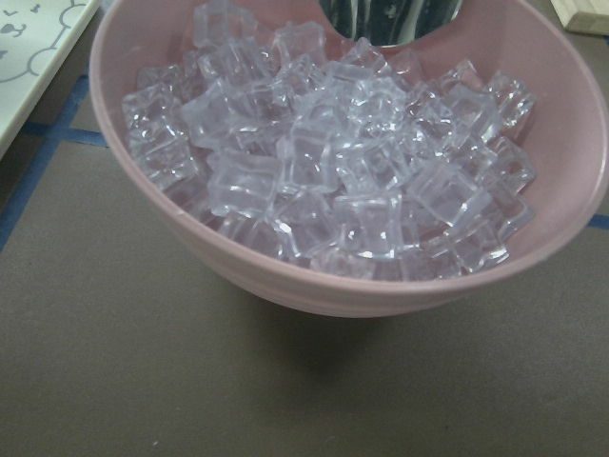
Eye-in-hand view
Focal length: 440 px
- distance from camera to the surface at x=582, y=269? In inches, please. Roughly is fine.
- The camera is 10 in from the surface at x=582, y=269.
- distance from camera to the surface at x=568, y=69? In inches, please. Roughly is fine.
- The camera is 8 in from the surface at x=568, y=69.
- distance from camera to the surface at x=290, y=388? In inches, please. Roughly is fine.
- The camera is 8 in from the surface at x=290, y=388.
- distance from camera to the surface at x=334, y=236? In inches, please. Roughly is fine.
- The camera is 7 in from the surface at x=334, y=236.
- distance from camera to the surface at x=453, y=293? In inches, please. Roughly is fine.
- The camera is 5 in from the surface at x=453, y=293.
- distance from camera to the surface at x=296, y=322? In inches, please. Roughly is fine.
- The camera is 8 in from the surface at x=296, y=322.
